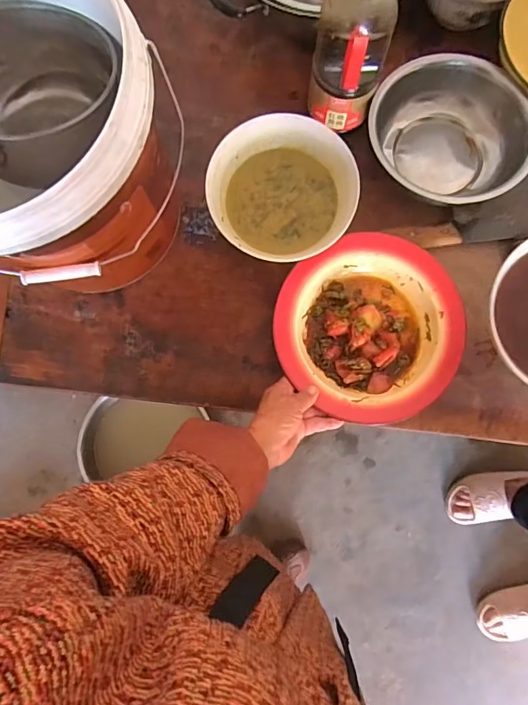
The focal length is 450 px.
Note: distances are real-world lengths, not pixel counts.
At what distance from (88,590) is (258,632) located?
7.82 inches

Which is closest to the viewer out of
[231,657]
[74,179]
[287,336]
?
[231,657]

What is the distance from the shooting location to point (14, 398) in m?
1.182

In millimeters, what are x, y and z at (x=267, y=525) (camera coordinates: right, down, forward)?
(9, 430, 1124)

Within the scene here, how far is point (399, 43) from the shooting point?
24.75 inches

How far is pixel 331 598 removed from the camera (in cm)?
111.8

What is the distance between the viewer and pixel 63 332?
59.0 centimetres

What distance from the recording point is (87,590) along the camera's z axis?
0.857 feet

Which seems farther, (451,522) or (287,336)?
(451,522)

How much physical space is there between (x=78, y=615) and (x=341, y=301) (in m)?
0.460

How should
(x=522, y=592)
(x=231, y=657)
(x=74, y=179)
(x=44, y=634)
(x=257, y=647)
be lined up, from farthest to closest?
(x=522, y=592) > (x=74, y=179) > (x=257, y=647) > (x=231, y=657) > (x=44, y=634)

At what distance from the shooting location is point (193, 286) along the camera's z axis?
0.593 metres

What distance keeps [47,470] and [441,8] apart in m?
1.216

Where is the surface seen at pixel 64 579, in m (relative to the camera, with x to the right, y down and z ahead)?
(-0.113, 0.129, 0.257)

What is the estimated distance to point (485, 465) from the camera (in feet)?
3.948

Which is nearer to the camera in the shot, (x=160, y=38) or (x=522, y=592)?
(x=160, y=38)

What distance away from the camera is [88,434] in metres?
1.097

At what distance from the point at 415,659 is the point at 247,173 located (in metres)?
1.183

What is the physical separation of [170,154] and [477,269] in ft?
1.432

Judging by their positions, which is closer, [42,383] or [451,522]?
[42,383]

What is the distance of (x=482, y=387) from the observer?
0.575 metres

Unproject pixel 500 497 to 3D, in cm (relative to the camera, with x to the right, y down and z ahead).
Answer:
(56.8, 34.8, 108.5)

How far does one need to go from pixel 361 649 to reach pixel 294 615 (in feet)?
2.610
